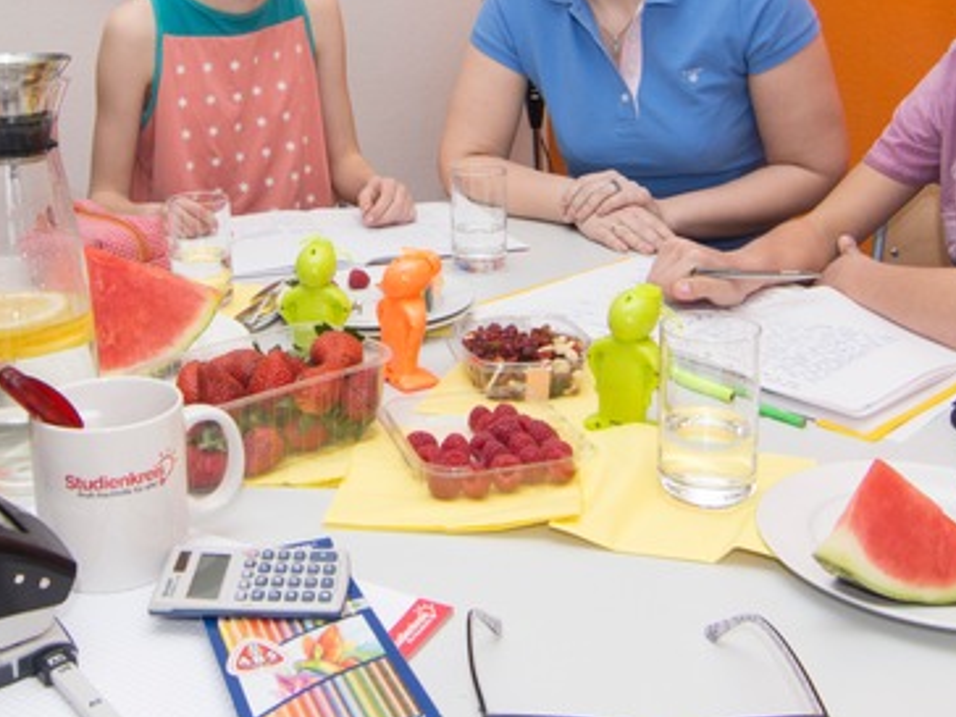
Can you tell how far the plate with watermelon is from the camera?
70.4 centimeters

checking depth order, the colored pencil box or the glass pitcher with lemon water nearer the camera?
the colored pencil box

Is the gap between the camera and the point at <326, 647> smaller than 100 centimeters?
yes

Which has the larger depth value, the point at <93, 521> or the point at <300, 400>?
the point at <300, 400>

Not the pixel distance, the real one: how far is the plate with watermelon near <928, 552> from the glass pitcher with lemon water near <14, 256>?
57.7 centimeters

